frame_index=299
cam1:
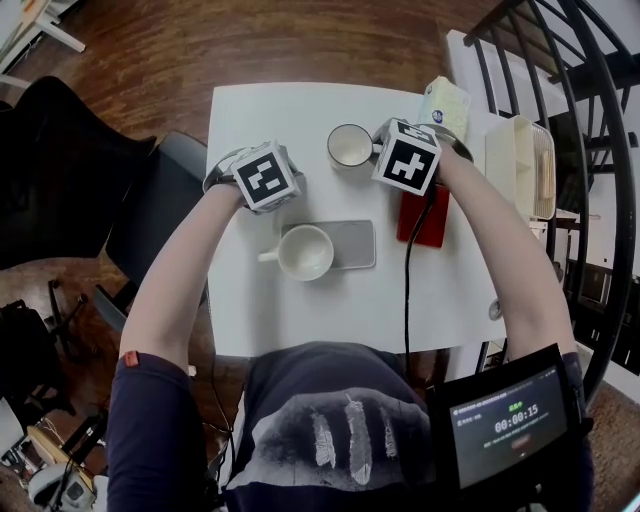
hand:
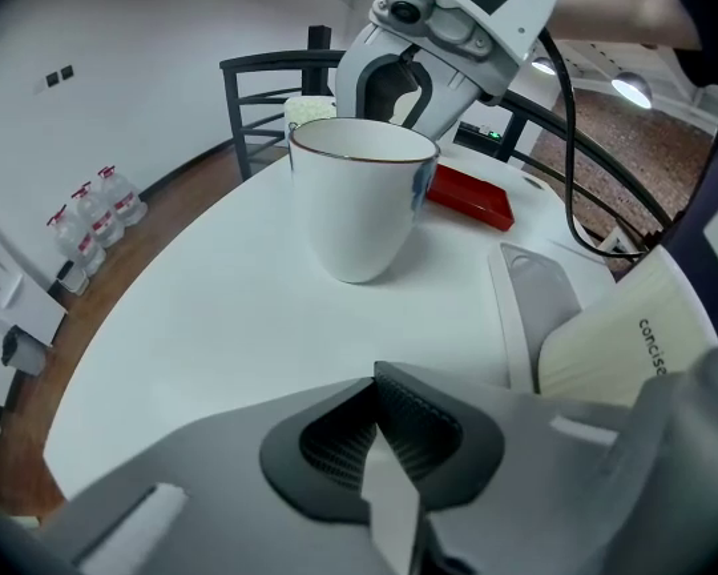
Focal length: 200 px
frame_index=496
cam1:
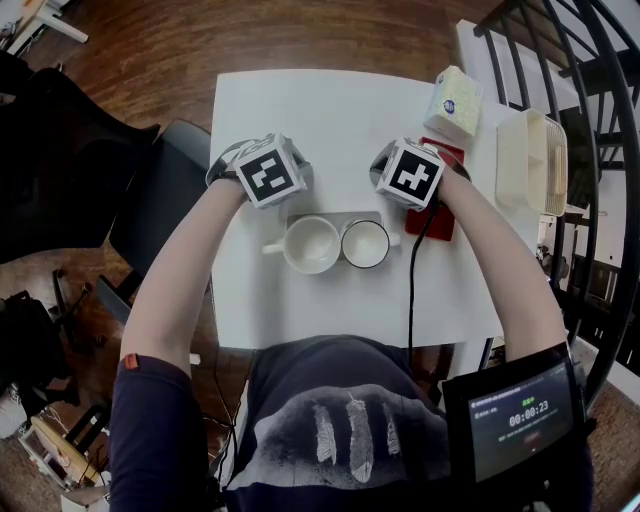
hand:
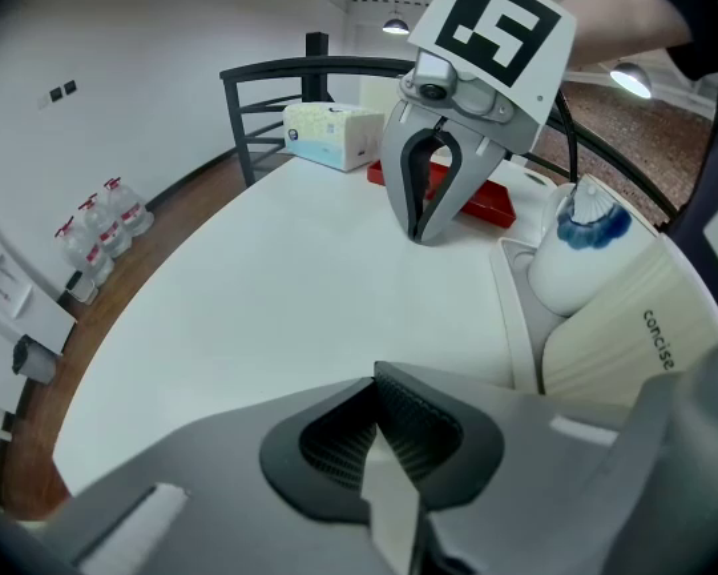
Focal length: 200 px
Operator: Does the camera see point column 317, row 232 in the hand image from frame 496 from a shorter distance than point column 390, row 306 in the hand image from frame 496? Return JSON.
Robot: {"estimate": false}
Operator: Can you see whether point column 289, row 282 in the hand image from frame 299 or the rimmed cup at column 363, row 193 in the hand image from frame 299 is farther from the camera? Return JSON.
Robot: {"estimate": "point column 289, row 282 in the hand image from frame 299"}
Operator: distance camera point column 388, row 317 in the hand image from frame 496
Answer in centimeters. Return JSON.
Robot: {"estimate_cm": 12.8}
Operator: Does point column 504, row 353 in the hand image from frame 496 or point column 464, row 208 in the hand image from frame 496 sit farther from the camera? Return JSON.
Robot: {"estimate": "point column 464, row 208 in the hand image from frame 496"}
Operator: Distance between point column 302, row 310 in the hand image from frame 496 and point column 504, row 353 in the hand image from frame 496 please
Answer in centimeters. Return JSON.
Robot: {"estimate_cm": 13.9}
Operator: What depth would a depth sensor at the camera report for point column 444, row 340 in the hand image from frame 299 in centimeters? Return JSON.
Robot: {"estimate_cm": 13.1}
